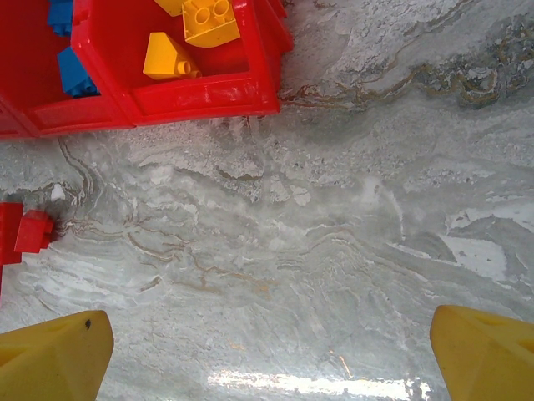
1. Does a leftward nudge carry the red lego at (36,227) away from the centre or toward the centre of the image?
away from the centre
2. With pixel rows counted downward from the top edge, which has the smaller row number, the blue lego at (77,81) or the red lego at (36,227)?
the blue lego
